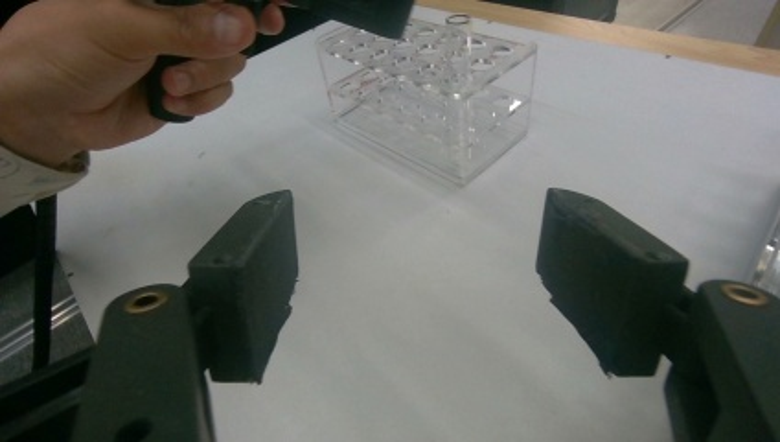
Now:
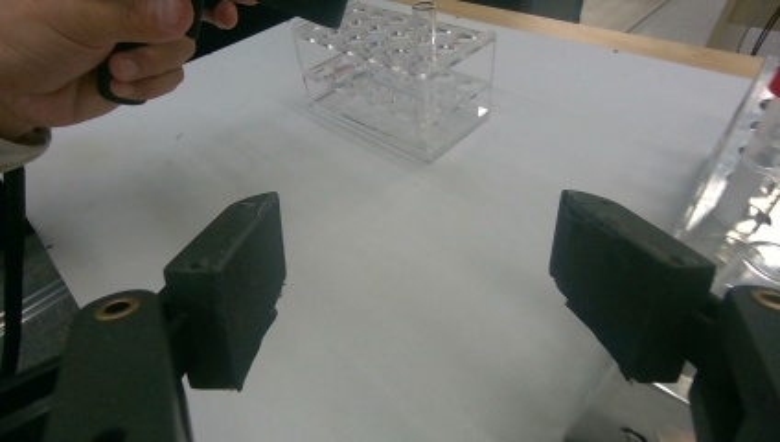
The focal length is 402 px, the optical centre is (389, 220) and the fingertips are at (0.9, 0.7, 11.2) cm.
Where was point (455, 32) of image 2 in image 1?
[491, 43]
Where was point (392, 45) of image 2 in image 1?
[423, 59]
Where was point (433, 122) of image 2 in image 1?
[466, 144]
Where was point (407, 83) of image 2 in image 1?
[438, 100]
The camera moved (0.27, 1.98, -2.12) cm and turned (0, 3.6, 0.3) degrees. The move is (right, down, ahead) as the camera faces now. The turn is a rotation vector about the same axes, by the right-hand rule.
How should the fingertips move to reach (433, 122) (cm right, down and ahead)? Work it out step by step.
In image 1: (466, 144)
Lens distortion: small
With the camera's turn undone = (466, 144) rotated by (0, -3.6, -0.3) degrees = (440, 144)
Shift in y = 144 − 122 = 22 px
Pixels from centre = 144 − 220 = -76 px
Depth = (focal length × move down − pixels from centre × move ahead) / shift = (402 × 1.98 − (-76) × (-2.12)) / 22 = (795.96 − 161.12) / 22 = 634.84 / 22 = 28.9 cm
Right of the camera = (x − centre x) × depth / focal length = (433 − 389) × 28.9 / 402 = 3.2 cm
Down from the camera = (y − centre y) × depth / focal length = (122 − 220) × 28.9 / 402 = -7.0 cm
Offset = (right, down, depth) − fingertips = (3.2, -7.0, 28.9) − (0.9, 0.7, 11.2) = (2.3, -7.7, 17.7) cm
Would the fingertips close on that exact spot? no
